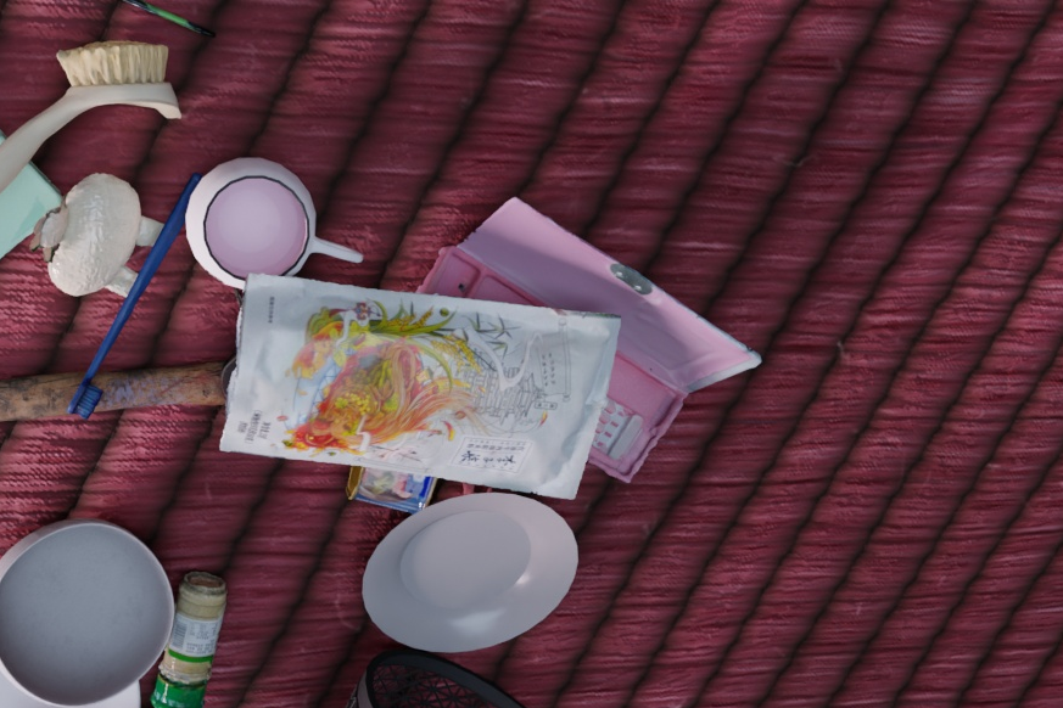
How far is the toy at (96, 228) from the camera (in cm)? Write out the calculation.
Edges: (124, 180), (65, 293)
True span ≈ 8.7 cm
Span in the image = sqrt((124 - 65)^2 + (293 - 180)^2) = 127 px
Focal length ≈ 1120 px
Distance = focal length * true span / span in the image = 1120 * 8.7 / 127 = 76.7 cm
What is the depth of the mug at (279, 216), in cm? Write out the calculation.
Edges: (192, 253), (361, 253)
True span ≈ 11.7 cm
Span in the image = 361 - 192 = 169 px
Distance = focal length * true span / span in the image = 1120 * 11.7 / 169 = 77.5 cm
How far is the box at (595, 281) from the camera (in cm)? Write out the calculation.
Edges: (486, 218), (678, 414)
True span ≈ 20.8 cm
Span in the image = sqrt((678 - 486)^2 + (414 - 218)^2) = 274 px
Distance = focal length * true span / span in the image = 1120 * 20.8 / 274 = 85.0 cm
